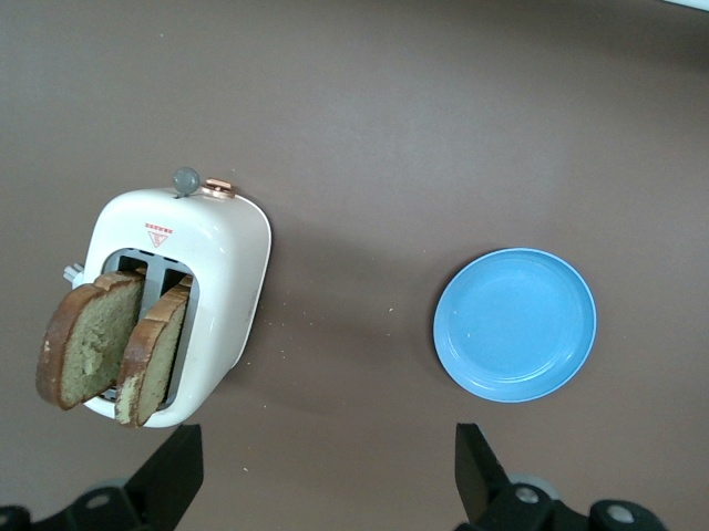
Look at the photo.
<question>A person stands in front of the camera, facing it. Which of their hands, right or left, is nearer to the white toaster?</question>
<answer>right</answer>
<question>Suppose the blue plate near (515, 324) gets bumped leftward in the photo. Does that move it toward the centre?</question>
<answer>yes</answer>
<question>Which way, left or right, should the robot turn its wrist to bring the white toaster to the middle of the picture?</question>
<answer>left</answer>
